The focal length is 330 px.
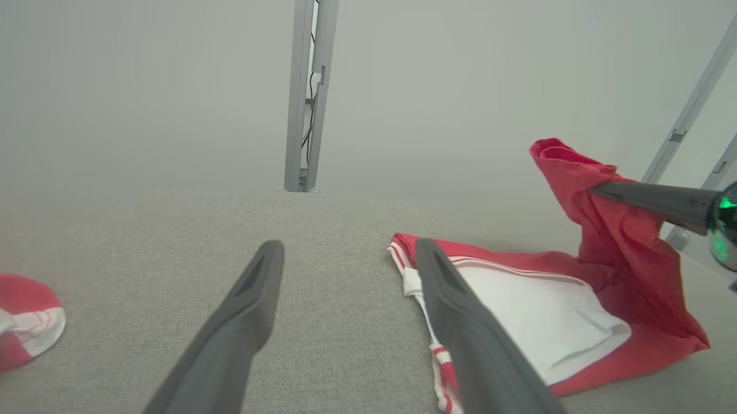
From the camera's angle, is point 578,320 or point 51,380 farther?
point 578,320

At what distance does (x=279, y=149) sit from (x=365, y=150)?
185 millimetres

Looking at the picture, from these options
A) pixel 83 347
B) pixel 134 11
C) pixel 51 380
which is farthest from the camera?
pixel 134 11

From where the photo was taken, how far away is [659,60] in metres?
0.811

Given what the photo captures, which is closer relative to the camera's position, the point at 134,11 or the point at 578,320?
the point at 578,320

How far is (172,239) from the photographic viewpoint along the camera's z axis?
28.9 cm

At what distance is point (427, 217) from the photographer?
42.7cm

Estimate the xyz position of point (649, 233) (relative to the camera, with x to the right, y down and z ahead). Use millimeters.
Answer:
(228, 21, 268)

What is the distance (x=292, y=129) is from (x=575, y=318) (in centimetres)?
57.5

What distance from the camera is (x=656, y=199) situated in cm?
25.0

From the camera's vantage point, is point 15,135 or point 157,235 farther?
point 15,135

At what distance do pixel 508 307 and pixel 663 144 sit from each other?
3.376ft

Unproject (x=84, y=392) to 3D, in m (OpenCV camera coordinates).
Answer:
(-0.153, 0.100, 0.161)

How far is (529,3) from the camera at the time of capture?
677mm

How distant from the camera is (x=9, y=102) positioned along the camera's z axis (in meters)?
0.509

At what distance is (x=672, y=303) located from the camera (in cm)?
26.3

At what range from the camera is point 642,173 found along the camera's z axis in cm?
97.5

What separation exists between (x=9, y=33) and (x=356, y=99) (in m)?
0.574

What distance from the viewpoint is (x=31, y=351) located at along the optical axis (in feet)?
0.552

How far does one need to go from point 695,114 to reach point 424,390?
118.3 cm

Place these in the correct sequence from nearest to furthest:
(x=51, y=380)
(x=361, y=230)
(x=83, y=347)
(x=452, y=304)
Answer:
(x=452, y=304), (x=51, y=380), (x=83, y=347), (x=361, y=230)

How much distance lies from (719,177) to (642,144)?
202 mm

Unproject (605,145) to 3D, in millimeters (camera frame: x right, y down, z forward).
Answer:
(630, -163, 895)
